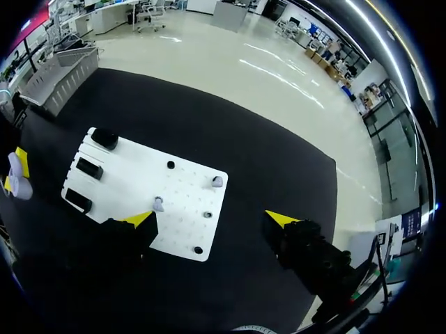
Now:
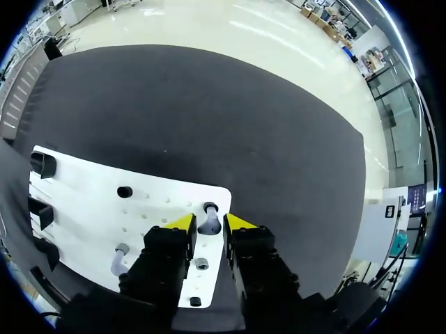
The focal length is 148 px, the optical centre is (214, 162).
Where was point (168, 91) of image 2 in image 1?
[199, 119]
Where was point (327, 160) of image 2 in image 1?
[294, 171]
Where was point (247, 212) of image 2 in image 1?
[237, 189]
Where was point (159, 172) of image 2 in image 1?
[192, 159]
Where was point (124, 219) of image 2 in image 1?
[167, 180]
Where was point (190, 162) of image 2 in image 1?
[209, 157]
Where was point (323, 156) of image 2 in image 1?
[290, 168]
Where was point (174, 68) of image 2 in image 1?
[203, 106]
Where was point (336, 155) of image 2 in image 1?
[304, 170]
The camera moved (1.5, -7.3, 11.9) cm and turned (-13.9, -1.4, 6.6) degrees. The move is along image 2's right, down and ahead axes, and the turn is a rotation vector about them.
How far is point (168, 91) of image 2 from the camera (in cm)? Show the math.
Same point in image 1: (199, 119)
Lens distortion: too large to triangulate
Depth by eye ~ 14.9 cm
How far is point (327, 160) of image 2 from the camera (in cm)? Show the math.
Same point in image 1: (294, 171)
Lens distortion: too large to triangulate
Depth by eye ~ 18.9 cm
